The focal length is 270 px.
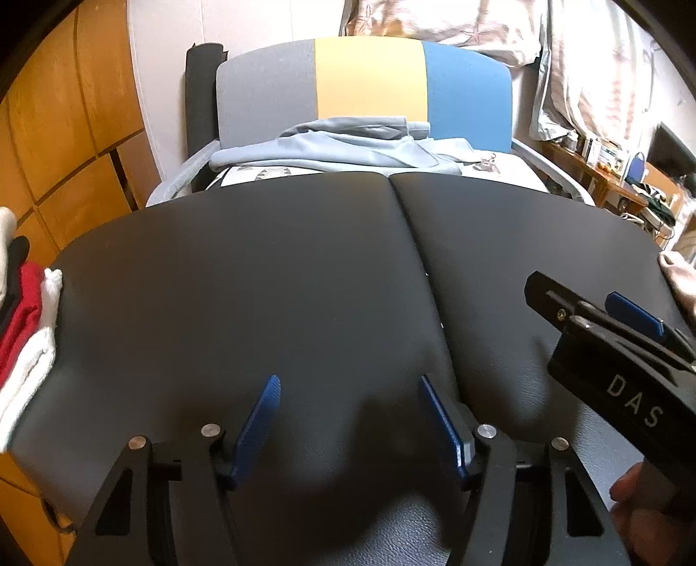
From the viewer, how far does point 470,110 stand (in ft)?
2.299

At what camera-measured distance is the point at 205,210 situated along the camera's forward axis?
375 millimetres

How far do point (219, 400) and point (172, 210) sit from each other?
1.312ft

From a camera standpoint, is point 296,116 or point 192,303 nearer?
point 192,303

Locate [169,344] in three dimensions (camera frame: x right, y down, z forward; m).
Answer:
(-0.165, 0.038, 0.206)

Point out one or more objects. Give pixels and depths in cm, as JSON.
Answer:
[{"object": "blue garment", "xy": [331, 146], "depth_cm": 65.7}, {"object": "chair", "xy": [370, 79], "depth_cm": 65.3}]

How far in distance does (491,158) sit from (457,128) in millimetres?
182

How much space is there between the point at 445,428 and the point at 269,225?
0.312 metres

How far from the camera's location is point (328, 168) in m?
0.637

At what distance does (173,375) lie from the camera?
18.5cm

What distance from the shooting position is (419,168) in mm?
620

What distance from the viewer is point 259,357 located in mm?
199

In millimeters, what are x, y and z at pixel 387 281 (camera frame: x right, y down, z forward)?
(38, -21, 249)

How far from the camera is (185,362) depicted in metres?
0.194

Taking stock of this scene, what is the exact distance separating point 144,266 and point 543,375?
473mm

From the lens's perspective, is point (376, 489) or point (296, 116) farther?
point (296, 116)

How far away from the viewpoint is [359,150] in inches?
25.79

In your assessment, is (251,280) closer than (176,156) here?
Yes
